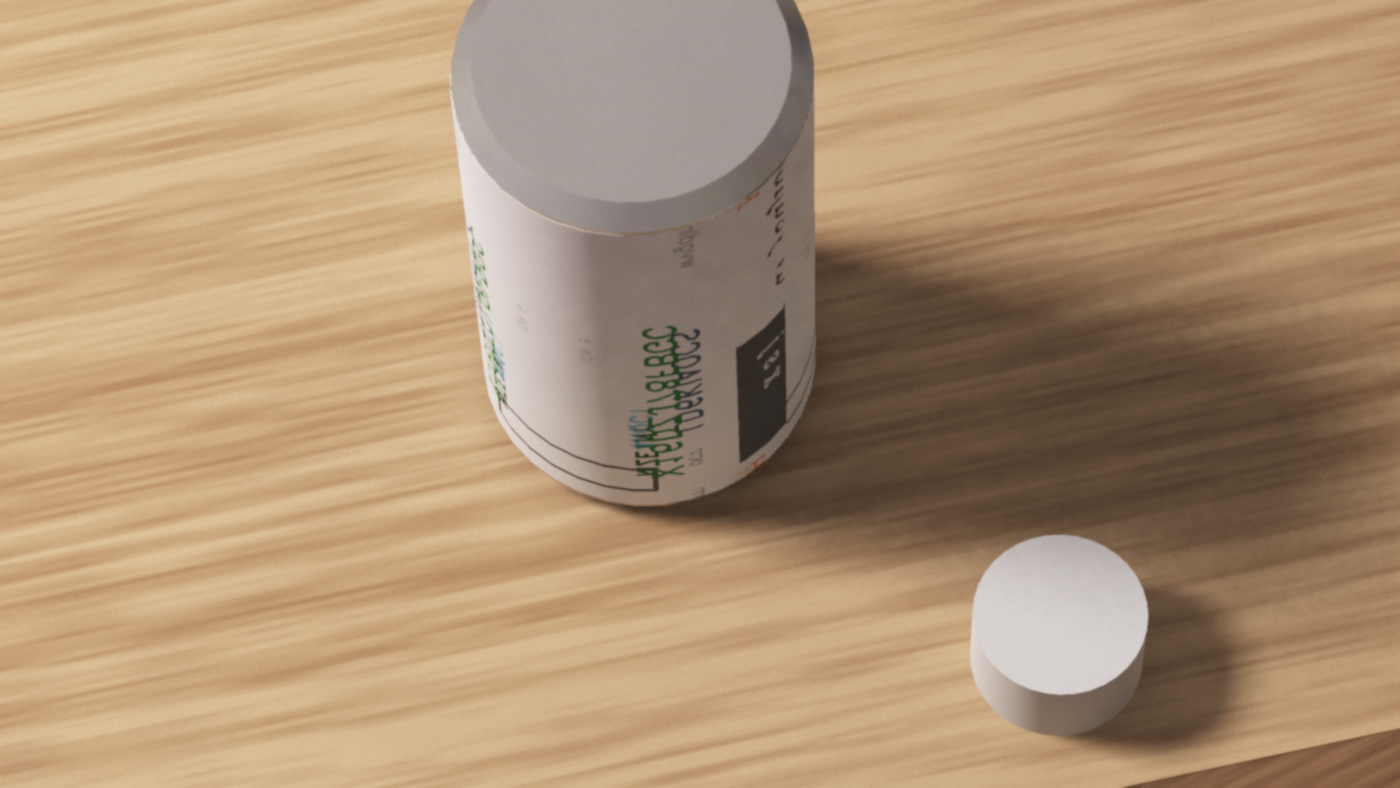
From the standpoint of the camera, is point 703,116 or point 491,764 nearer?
point 703,116

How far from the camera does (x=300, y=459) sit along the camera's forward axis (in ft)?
3.674

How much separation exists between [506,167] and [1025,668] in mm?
148

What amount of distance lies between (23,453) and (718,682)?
147 millimetres

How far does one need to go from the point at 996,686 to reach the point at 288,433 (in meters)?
0.152

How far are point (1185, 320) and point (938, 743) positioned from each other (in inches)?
4.13

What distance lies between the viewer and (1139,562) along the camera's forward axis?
1.106 meters

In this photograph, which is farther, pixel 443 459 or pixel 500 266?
pixel 443 459

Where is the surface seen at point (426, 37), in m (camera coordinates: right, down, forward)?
(-0.056, -0.074, 1.162)

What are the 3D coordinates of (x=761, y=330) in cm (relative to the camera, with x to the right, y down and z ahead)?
(1.2, -1.2, 106.1)

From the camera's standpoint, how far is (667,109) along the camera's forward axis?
101.4cm

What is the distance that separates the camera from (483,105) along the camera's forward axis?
1.015 m

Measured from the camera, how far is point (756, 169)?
1010 mm

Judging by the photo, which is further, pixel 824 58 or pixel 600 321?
pixel 824 58

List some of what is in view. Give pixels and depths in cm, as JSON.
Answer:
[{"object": "cylinder", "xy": [1058, 635], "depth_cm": 107.8}]

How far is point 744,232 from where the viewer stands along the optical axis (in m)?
1.021

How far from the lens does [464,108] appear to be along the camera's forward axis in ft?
3.338

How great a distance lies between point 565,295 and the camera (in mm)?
1034
